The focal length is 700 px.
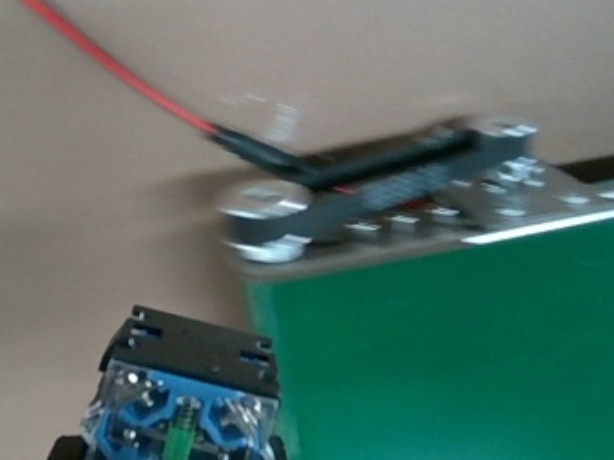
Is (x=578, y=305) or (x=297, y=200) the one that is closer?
(x=297, y=200)

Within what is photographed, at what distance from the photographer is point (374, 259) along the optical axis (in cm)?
24.8

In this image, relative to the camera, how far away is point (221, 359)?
0.14 meters

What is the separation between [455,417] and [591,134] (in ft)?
0.46

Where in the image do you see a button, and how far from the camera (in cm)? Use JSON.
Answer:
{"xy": [180, 421], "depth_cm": 13.0}

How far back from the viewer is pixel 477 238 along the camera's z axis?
10.03 inches

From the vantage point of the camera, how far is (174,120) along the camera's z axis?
280mm

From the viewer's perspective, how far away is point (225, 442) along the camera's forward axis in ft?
0.43

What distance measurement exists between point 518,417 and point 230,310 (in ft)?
0.42

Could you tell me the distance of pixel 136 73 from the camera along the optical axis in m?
0.27

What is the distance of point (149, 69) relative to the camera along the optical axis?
0.884ft

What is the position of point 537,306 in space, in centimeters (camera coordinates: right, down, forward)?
(8.3, 2.8, 27.2)

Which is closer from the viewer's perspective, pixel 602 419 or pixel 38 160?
pixel 38 160

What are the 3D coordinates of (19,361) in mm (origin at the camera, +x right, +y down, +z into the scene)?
(-131, 60, 307)

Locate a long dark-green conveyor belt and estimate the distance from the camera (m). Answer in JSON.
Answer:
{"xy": [535, 366], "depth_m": 0.283}

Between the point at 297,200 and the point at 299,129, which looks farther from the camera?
the point at 299,129

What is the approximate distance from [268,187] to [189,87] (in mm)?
60

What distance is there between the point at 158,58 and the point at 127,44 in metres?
0.01

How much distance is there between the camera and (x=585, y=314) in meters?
0.28
